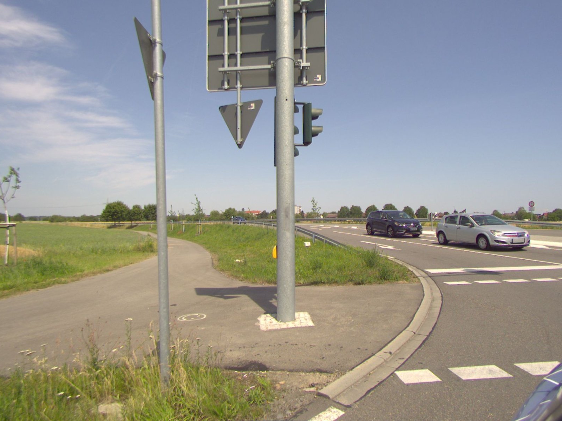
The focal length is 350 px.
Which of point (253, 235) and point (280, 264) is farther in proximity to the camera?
point (253, 235)

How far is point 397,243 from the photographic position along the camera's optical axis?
1753 cm

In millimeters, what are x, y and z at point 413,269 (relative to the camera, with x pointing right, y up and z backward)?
(3497, -1493, -9265)

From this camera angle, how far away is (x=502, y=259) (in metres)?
11.2

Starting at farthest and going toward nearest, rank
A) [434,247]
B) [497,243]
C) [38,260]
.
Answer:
[434,247] → [497,243] → [38,260]

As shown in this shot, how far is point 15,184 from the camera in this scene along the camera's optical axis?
1425 centimetres

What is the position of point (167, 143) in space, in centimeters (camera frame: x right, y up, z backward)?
(-91, 52, -277)

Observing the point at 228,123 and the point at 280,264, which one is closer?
the point at 228,123

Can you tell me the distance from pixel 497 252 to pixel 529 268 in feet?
13.1

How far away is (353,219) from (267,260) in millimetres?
34133

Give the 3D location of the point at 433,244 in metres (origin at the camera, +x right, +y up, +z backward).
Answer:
(7.12, -1.52, -16.37)

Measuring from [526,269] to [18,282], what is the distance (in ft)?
43.4

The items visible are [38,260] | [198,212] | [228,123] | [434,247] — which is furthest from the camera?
[198,212]

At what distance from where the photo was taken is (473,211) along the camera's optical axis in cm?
1575

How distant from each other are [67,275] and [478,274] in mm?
11528

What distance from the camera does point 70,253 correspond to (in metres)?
19.9

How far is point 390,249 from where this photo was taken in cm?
1481

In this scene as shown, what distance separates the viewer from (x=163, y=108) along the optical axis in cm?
279

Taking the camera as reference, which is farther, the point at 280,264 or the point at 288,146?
the point at 280,264

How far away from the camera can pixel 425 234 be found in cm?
2301

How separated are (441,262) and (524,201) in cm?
3546

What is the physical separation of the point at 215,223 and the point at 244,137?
5161 centimetres

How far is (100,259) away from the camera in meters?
16.5
